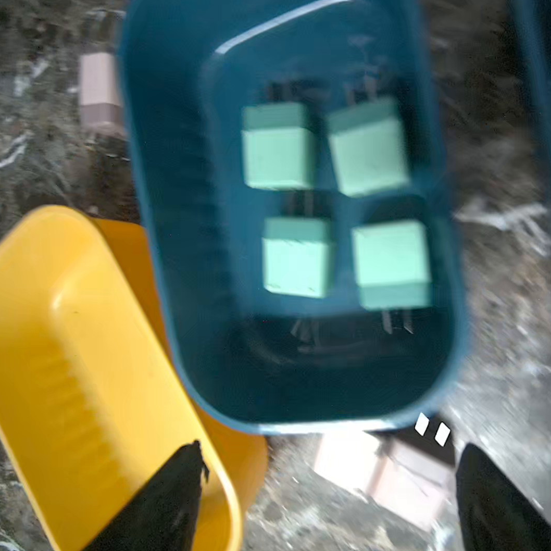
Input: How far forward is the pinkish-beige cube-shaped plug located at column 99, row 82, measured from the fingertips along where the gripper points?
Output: Approx. 19.1 cm.
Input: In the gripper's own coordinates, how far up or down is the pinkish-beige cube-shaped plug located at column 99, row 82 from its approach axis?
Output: Move the gripper 8.0 cm up.
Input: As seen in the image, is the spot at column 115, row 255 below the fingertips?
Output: No.
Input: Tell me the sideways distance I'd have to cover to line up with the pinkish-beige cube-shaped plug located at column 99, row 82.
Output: I'd say 15.2 cm to the left.
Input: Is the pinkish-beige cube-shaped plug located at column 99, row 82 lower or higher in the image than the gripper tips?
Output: In the image, the pinkish-beige cube-shaped plug located at column 99, row 82 appears higher than the gripper tips.
